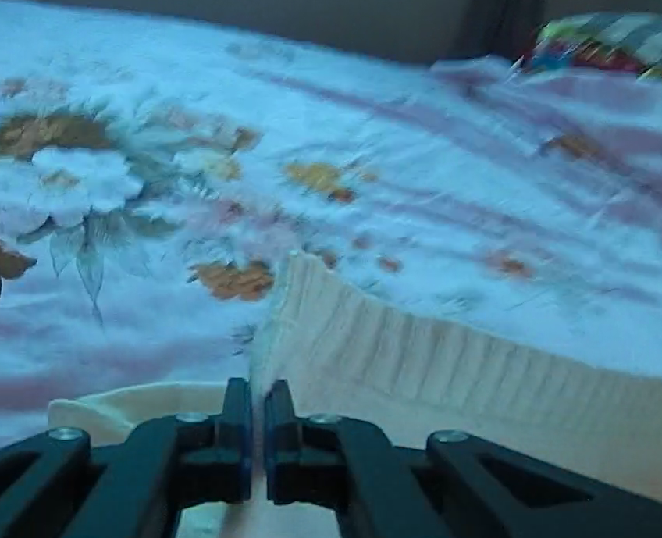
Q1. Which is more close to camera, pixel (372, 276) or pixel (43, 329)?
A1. Pixel (43, 329).

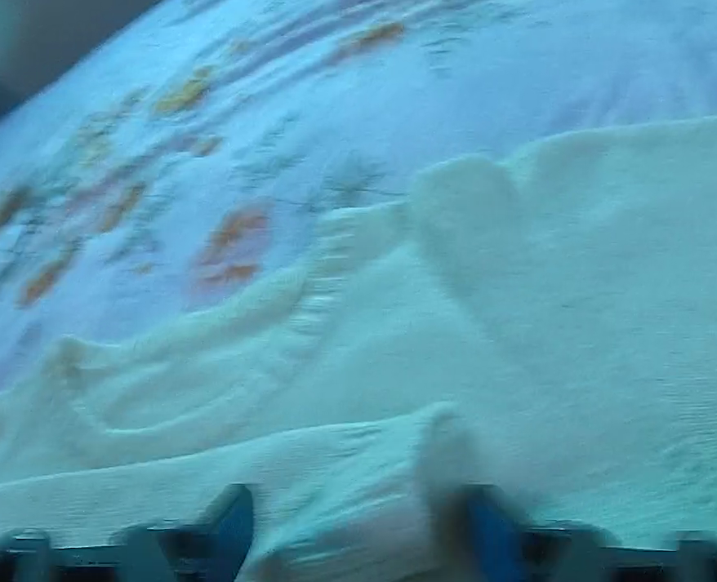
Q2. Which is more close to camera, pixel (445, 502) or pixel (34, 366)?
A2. Pixel (445, 502).

